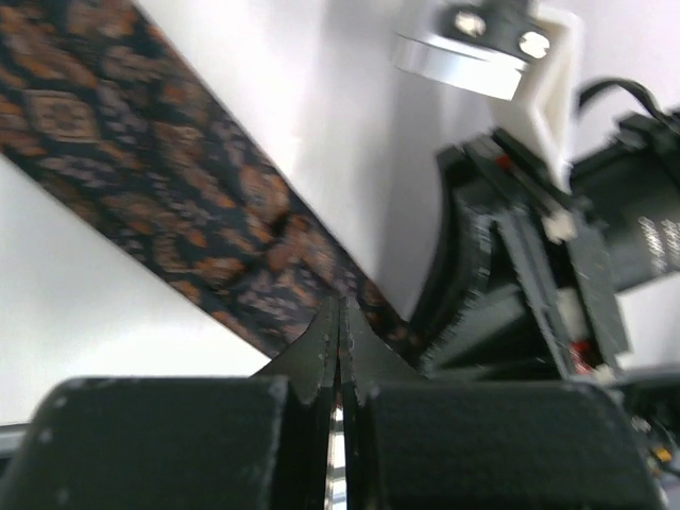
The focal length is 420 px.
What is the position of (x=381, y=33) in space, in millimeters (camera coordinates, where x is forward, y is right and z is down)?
(187, 19, -101)

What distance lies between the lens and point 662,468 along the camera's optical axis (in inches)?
15.98

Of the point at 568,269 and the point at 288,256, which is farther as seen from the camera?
the point at 288,256

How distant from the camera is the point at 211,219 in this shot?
0.166 meters

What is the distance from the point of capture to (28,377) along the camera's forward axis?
0.480ft

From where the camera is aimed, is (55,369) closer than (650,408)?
Yes

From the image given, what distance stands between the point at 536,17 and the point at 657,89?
0.247m

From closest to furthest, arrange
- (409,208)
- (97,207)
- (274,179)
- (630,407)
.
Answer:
(97,207)
(274,179)
(409,208)
(630,407)

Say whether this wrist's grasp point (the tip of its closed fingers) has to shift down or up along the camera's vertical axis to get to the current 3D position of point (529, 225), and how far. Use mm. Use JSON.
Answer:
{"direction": "up", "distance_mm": 28}

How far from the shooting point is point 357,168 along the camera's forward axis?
19.5cm

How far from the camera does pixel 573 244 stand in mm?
133

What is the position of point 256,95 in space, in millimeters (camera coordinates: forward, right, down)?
(167, -34, -65)

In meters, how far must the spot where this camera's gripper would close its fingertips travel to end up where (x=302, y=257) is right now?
0.042

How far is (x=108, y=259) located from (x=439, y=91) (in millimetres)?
169

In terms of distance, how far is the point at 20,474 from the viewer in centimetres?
3.0

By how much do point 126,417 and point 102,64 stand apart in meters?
0.149

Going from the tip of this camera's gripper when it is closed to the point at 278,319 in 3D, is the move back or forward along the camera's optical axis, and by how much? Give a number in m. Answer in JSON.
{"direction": "forward", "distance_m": 0.037}

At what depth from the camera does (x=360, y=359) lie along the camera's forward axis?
8.9 centimetres

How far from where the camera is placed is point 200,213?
16.3 centimetres

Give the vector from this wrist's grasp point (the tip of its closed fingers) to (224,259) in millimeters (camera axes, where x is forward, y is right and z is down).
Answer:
(22, -46, -16)

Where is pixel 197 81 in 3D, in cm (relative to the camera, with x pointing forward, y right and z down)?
(15.5, -5.4, -6.6)

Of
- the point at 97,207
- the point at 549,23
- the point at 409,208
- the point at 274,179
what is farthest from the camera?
the point at 409,208

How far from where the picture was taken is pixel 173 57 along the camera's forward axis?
15.0cm

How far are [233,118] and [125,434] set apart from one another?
0.498ft

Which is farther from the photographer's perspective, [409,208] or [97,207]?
[409,208]

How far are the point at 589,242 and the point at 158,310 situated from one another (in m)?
0.158

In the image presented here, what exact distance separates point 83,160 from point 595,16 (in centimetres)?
29.2
